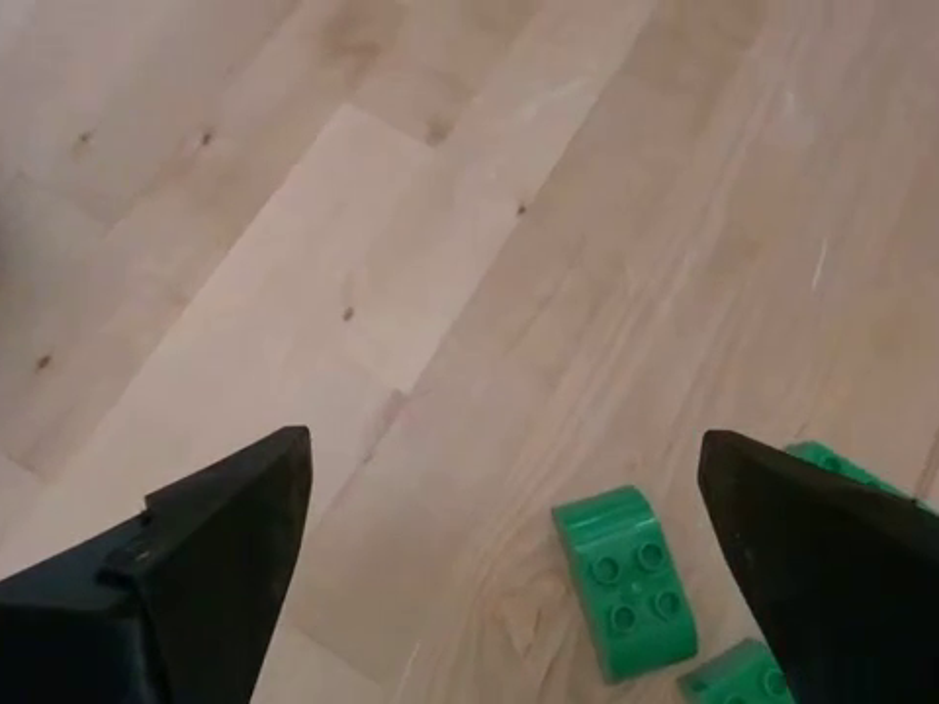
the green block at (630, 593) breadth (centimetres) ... 3
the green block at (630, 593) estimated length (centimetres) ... 6
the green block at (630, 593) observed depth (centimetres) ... 21
